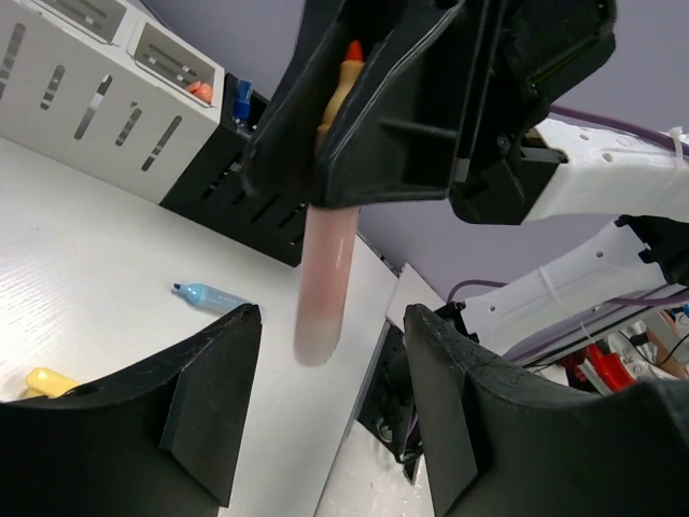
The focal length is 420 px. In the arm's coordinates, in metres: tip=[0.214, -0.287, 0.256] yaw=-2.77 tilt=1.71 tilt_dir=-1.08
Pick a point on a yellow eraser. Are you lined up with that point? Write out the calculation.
Yellow eraser: at (44, 381)
Spot straight below the gripper: (331, 310)
Offset right in the picture ≈ -0.061 m
Offset up in the picture ≈ 0.059 m (measured parallel to the ground, though from here the point appears below the landing spot)
Picture right, in the arm's axes = (cos(yaw), sin(yaw)) = (cos(-2.77), sin(-2.77)) = (-0.932, -0.363)
Picture up, in the arm's axes = (-sin(yaw), cos(yaw)) = (0.363, -0.932)
Move = offset right * picture right + offset up * picture up = -0.061 * (-0.932, -0.363) + 0.059 * (0.363, -0.932) = (0.078, -0.033) m
Target = tip + move = (0.214, -0.287) + (0.078, -0.033) = (0.292, -0.320) m
Length of the move = sqrt(0.078^2 + (-0.033)^2) = 0.085 m
Lined up (within 0.02 m)? 0.085 >= 0.02, so no
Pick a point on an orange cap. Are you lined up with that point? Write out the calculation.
Orange cap: at (355, 53)
Spot straight below the gripper: (331, 310)
Offset right in the picture ≈ -0.043 m (measured parallel to the ground, though from here the point appears right of the landing spot)
Offset up in the picture ≈ 0.036 m
Picture right, in the arm's axes = (cos(yaw), sin(yaw)) = (cos(-2.77), sin(-2.77)) = (-0.932, -0.363)
Picture up, in the arm's axes = (-sin(yaw), cos(yaw)) = (0.363, -0.932)
Move = offset right * picture right + offset up * picture up = -0.043 * (-0.932, -0.363) + 0.036 * (0.363, -0.932) = (0.053, -0.018) m
Target = tip + move = (0.214, -0.287) + (0.053, -0.018) = (0.267, -0.305) m
Length of the move = sqrt(0.053^2 + (-0.018)^2) = 0.056 m
Lined up (within 0.02 m)? 0.056 >= 0.02, so no
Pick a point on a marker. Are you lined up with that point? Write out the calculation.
Marker: at (205, 296)
Spot straight below the gripper: (331, 310)
Offset right in the picture ≈ 0.023 m (measured parallel to the ground, though from here the point appears left of the landing spot)
Offset up in the picture ≈ 0.196 m
Picture right, in the arm's axes = (cos(yaw), sin(yaw)) = (cos(-2.77), sin(-2.77)) = (-0.932, -0.363)
Picture up, in the arm's axes = (-sin(yaw), cos(yaw)) = (0.363, -0.932)
Move = offset right * picture right + offset up * picture up = 0.023 * (-0.932, -0.363) + 0.196 * (0.363, -0.932) = (0.050, -0.191) m
Target = tip + move = (0.214, -0.287) + (0.050, -0.191) = (0.264, -0.478) m
Length of the move = sqrt(0.050^2 + (-0.191)^2) = 0.197 m
Lined up (within 0.02 m)? 0.197 >= 0.02, so no
